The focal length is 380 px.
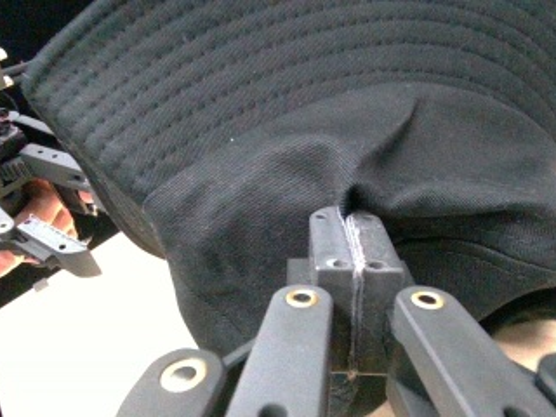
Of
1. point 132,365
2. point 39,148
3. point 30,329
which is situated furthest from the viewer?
point 30,329

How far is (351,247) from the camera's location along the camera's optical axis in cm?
8.6

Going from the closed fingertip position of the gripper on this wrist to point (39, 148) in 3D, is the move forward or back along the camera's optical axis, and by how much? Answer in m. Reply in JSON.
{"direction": "forward", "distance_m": 0.137}

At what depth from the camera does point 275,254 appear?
0.379ft

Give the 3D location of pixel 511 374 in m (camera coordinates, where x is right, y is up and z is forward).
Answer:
(0.033, -0.023, 0.050)

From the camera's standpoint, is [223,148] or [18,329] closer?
[223,148]

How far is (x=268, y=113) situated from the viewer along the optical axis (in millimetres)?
118

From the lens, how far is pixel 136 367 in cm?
34.2

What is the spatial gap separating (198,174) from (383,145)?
56 mm

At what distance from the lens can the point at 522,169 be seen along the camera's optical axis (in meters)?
0.12

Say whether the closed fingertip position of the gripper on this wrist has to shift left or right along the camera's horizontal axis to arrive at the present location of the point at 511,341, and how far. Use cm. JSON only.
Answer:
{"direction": "right", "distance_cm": 12.0}

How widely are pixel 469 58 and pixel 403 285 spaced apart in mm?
94

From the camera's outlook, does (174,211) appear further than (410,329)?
Yes

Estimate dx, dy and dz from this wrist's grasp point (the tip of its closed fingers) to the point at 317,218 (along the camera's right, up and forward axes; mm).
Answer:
(-6, 4, -12)

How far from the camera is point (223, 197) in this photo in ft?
0.36

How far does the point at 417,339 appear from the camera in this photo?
0.198 ft

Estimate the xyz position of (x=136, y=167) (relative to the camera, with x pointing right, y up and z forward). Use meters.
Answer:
(-0.050, 0.015, 0.139)

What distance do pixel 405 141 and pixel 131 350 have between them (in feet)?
1.14

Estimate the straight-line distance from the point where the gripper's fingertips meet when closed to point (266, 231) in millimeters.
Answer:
20

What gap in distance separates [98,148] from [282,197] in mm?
79

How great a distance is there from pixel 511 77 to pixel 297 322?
133 mm

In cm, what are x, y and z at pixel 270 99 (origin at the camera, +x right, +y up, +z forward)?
(-0.2, 3.4, 11.8)

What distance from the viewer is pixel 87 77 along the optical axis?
13.4 cm

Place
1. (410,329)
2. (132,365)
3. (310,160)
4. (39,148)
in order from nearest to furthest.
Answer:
1. (410,329)
2. (310,160)
3. (39,148)
4. (132,365)

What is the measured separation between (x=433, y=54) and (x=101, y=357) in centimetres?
39.3

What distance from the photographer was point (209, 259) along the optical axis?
0.12 metres
